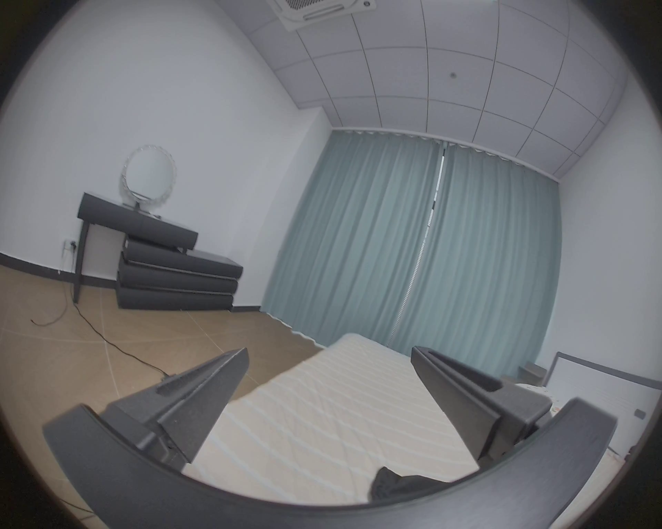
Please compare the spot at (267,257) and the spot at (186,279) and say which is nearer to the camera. spot at (186,279)
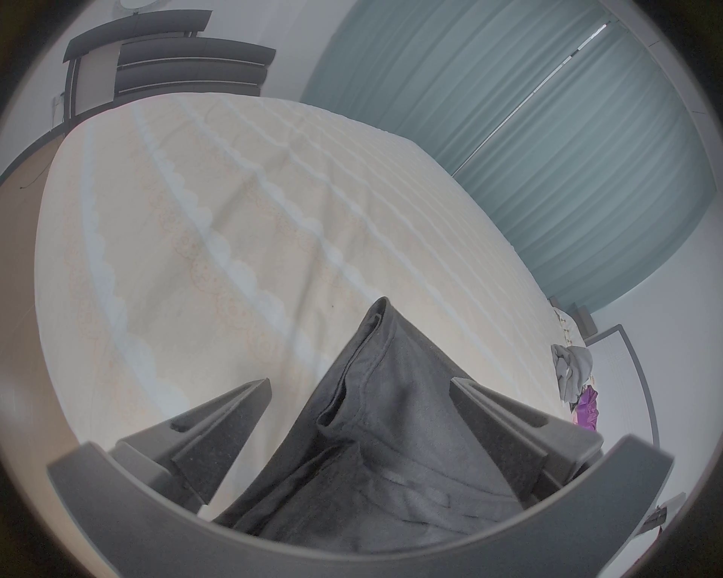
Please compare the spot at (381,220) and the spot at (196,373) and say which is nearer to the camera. spot at (196,373)
